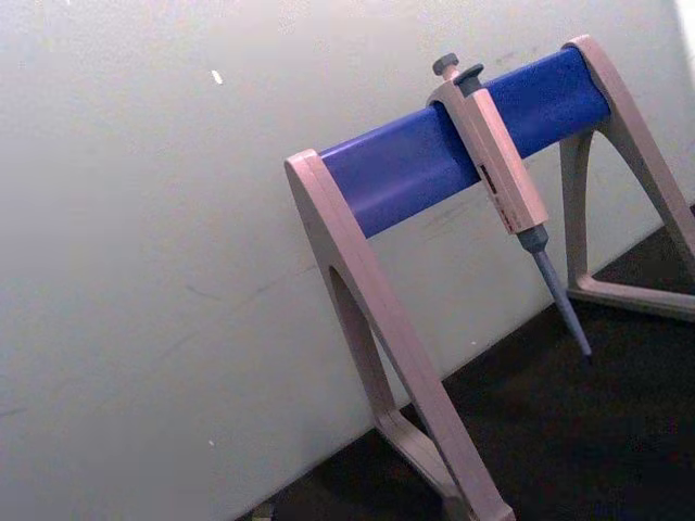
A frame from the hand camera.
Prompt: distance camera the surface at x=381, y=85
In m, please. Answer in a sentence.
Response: In camera coordinates, the surface at x=381, y=85 has a depth of 0.384 m.

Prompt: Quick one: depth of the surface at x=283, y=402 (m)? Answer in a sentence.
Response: The distance from the camera to the surface at x=283, y=402 is 0.409 m.

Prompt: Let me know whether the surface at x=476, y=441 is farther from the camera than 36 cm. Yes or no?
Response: No.

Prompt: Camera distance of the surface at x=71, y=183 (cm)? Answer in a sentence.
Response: Relative to the camera, the surface at x=71, y=183 sits at a depth of 31.9 cm.

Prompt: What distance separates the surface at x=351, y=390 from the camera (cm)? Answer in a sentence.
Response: The estimated depth of the surface at x=351, y=390 from the camera is 43.0 cm.

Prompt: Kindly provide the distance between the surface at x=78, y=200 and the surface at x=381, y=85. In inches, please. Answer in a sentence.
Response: The real-world distance between the surface at x=78, y=200 and the surface at x=381, y=85 is approximately 10.5 in.

